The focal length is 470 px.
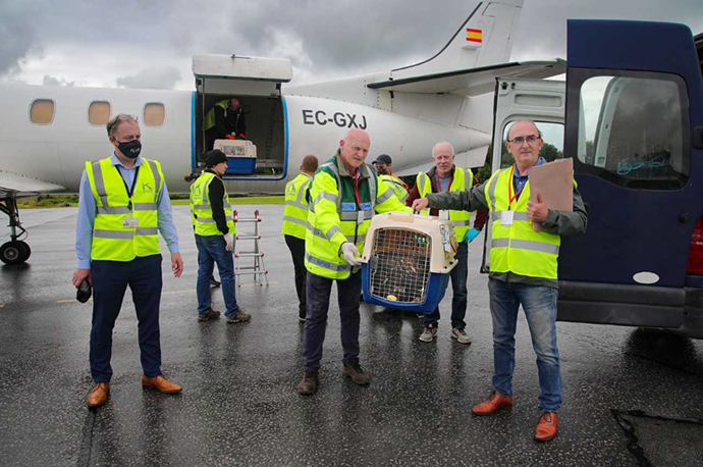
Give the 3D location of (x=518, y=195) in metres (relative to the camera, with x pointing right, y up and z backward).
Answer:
(1.11, 0.25, -3.10)

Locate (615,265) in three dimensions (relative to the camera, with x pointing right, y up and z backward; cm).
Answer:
(208, -25, -368)

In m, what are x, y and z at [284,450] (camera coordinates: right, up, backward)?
(-0.40, -1.30, -2.81)

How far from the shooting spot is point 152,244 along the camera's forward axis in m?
3.58

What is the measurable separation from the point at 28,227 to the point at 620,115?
2004cm

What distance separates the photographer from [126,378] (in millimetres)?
3854

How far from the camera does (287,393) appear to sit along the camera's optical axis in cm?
361

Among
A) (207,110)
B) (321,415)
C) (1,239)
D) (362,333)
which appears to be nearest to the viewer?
(321,415)

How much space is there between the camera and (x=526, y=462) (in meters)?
2.71

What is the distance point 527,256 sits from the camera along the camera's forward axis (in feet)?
9.89

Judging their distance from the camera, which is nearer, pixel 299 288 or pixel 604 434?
pixel 604 434

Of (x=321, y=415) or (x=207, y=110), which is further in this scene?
(x=207, y=110)

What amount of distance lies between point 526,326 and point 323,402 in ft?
9.40

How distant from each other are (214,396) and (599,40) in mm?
4023

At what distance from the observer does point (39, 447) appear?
280 centimetres

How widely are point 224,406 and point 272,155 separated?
8165 millimetres

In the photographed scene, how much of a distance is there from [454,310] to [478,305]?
162 centimetres

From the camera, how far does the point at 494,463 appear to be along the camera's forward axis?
2.70 meters

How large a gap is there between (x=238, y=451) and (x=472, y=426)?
152cm

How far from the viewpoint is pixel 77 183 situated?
8.76 meters

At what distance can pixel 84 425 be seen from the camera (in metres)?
3.08

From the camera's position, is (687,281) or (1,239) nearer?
(687,281)

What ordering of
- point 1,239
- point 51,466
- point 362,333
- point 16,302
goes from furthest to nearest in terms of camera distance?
point 1,239 → point 16,302 → point 362,333 → point 51,466
